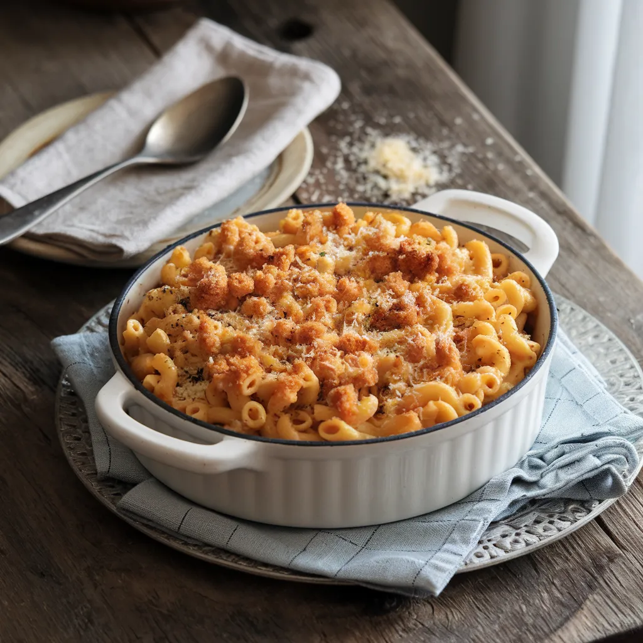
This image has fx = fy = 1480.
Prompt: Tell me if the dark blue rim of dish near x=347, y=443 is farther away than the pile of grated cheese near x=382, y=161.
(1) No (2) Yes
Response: 1

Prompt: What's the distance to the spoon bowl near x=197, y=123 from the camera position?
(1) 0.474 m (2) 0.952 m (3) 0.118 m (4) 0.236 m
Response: 2

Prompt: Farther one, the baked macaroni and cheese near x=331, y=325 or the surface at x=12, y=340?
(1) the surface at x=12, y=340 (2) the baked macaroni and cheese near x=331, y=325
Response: 1

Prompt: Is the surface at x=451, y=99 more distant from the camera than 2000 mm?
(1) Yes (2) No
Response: 2

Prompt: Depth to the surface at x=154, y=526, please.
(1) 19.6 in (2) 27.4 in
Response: 2

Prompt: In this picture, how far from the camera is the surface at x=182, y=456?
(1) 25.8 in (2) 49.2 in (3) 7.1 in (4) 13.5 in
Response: 1

